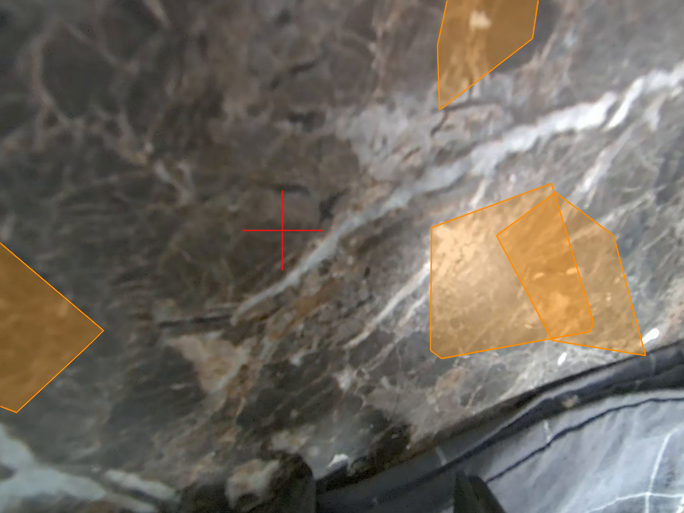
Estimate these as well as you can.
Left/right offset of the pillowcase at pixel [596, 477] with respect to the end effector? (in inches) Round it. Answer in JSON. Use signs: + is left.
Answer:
{"left_in": -3}
